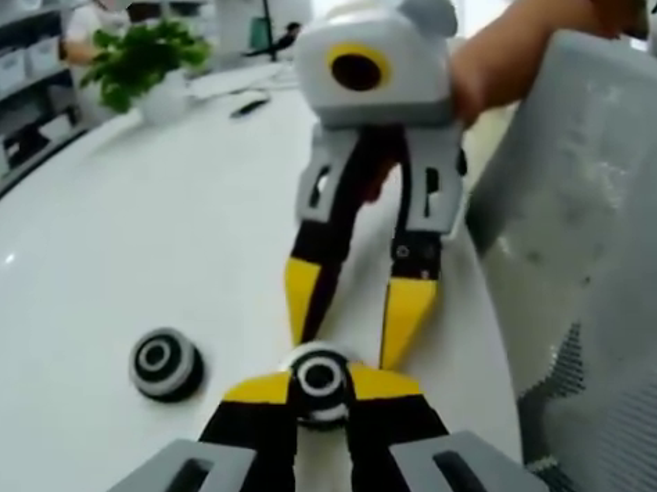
The camera sees the point at [313, 13] at a depth of 351.7 cm.
The z-distance from the camera to the point at [176, 69] is 57.9 cm.
The estimated depth of the point at [205, 326] from the camera is 16.9 cm.
Comparing the point at [211, 313] and the point at [132, 423], the more distant object is the point at [211, 313].
